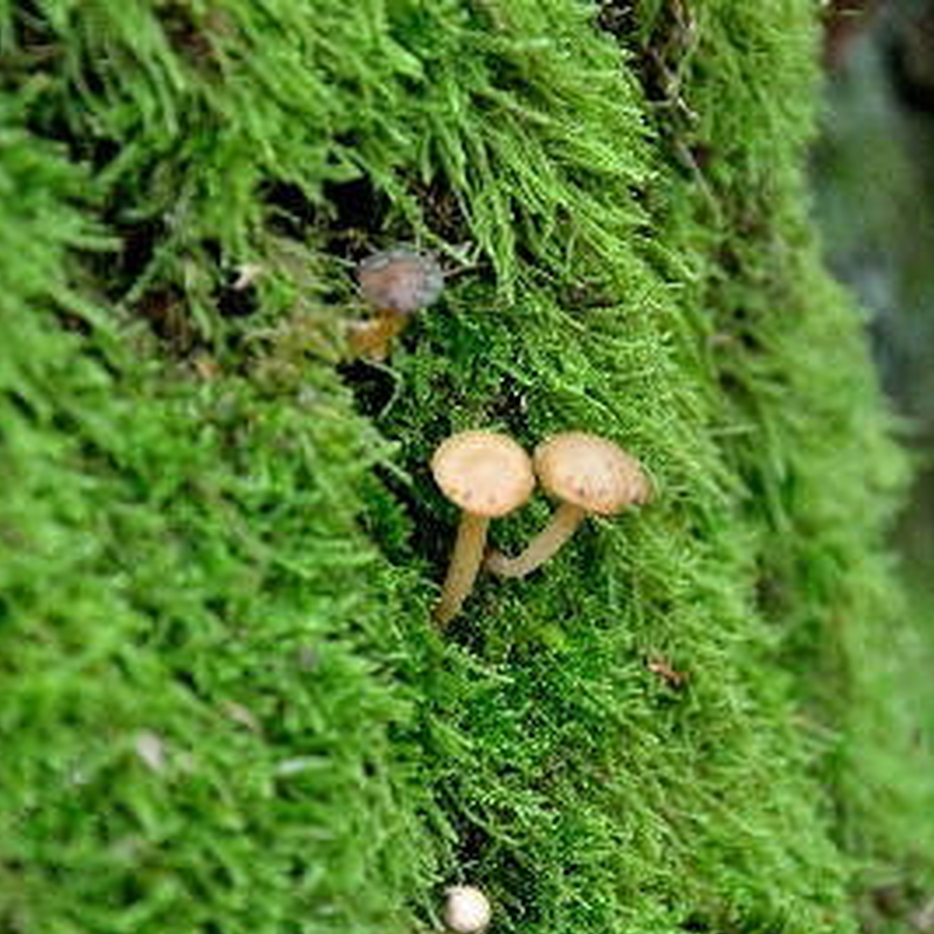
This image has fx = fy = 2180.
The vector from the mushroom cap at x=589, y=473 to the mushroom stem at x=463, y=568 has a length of 0.7 inches.
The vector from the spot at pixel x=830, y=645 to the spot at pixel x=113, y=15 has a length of 5.9 inches.
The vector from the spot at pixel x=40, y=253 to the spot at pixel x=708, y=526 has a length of 4.2 inches.
